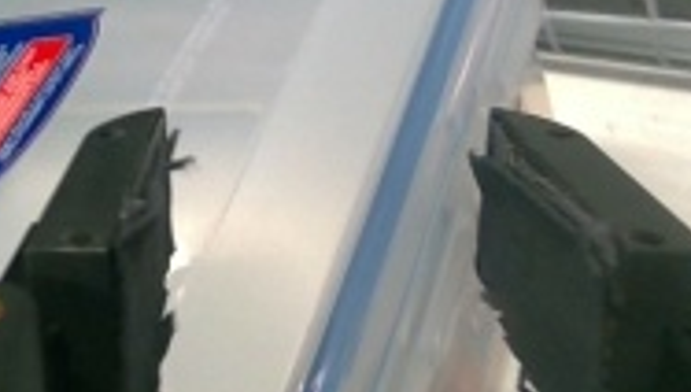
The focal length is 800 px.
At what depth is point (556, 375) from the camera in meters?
0.091

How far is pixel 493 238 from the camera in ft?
0.358

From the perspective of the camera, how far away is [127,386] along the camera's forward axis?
7.8cm

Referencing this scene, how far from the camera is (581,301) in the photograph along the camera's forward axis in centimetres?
8.3

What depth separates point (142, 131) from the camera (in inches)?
4.01

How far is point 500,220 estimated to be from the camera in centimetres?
10.3

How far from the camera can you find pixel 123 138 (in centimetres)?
9.8

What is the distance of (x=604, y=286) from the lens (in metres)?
0.079

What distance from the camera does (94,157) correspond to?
0.300ft

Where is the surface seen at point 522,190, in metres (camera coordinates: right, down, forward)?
(0.020, -0.001, 0.096)

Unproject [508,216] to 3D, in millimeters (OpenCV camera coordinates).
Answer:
(19, 2, 100)
